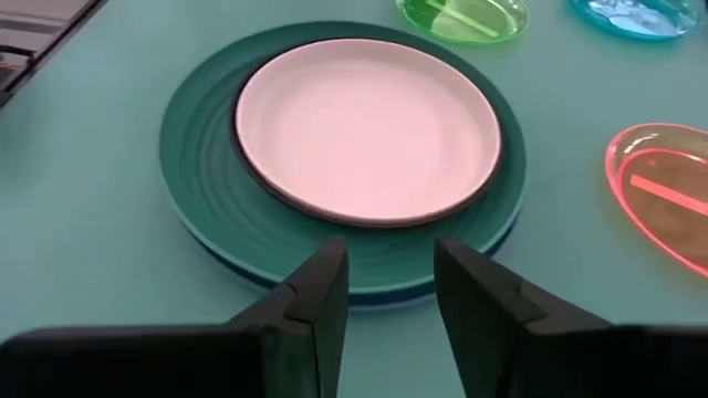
Question: is there a blue plate here
Answer: Yes.

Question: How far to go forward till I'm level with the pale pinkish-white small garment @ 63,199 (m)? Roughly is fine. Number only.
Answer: No pale pinkish-white small garment in this image.

